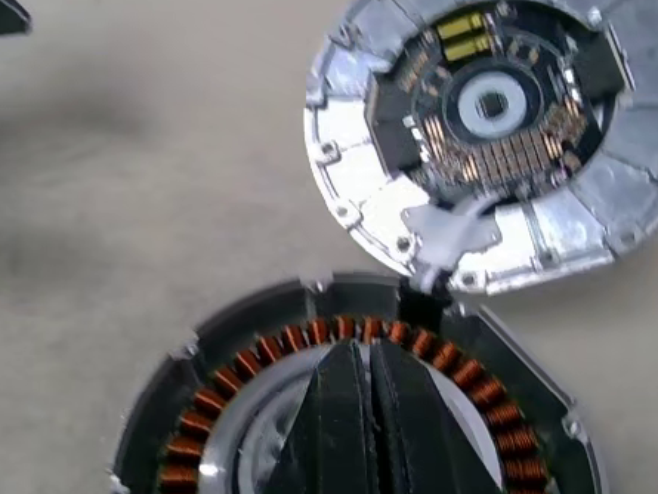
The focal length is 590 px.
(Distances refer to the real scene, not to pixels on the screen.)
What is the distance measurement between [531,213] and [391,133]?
35mm

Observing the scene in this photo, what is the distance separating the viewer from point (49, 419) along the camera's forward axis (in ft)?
0.45

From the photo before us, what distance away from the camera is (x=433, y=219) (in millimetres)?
124

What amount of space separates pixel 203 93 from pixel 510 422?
163 millimetres

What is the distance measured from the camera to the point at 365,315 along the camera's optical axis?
0.386ft

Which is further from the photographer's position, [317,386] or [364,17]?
[364,17]

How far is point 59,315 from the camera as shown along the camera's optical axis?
0.510ft

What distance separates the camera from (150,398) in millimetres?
113

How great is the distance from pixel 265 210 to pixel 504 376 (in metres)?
0.09

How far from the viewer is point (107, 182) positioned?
7.47 inches

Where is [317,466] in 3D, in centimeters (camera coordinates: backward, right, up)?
(-6.7, -0.1, -2.6)

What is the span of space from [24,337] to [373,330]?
0.321ft

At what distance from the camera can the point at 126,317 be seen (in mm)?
154

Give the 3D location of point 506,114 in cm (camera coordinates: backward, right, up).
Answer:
(-13.2, 3.9, 2.9)

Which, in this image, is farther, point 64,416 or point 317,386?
point 64,416

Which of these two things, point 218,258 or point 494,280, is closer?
point 494,280

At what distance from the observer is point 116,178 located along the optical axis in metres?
0.19

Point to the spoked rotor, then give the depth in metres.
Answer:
(219,482), 0.104 metres
